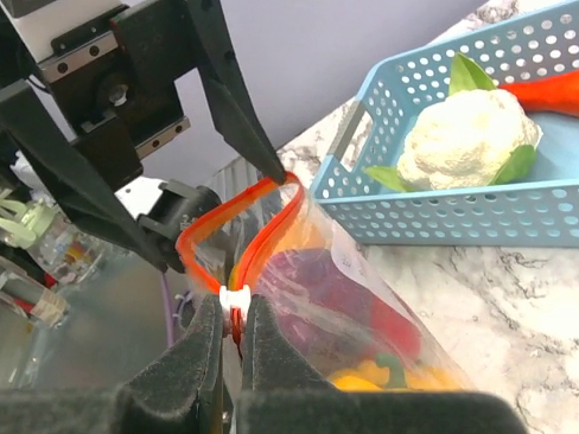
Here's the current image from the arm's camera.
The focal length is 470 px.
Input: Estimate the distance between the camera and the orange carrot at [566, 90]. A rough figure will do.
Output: roughly 0.42 m
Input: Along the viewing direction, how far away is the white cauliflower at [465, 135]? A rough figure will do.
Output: roughly 0.39 m
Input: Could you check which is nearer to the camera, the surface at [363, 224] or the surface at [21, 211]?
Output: the surface at [363, 224]
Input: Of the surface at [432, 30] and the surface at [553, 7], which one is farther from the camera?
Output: the surface at [432, 30]
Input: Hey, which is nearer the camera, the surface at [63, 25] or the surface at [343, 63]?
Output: the surface at [63, 25]
